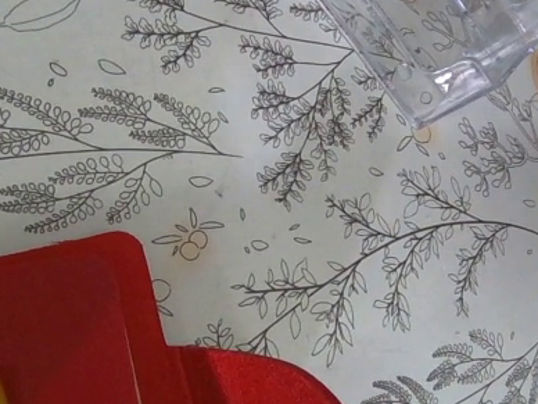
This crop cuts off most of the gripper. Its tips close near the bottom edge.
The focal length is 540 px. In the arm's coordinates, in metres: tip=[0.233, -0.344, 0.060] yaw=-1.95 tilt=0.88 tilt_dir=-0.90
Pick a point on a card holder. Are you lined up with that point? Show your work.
Card holder: pixel (27, 382)
Going straight down, the gripper lands at: (215, 393)
Gap right in the image: about -0.038 m
Gap up in the image: about 0.003 m
Image right, in the arm's axes = (cos(yaw), sin(yaw)) = (cos(-1.95), sin(-1.95)) = (-0.370, -0.929)
Image up, in the arm's axes = (-sin(yaw), cos(yaw)) = (0.929, -0.370)
Move = gap right * image right + gap up * image up = -0.038 * (-0.370, -0.929) + 0.003 * (0.929, -0.370) = (0.017, 0.034) m
Target = tip + move = (0.233, -0.344) + (0.017, 0.034) = (0.250, -0.310) m
Distance to move = sqrt(0.017^2 + 0.034^2) = 0.038 m
Lined up (within 0.02 m)? 0.038 >= 0.02, so no
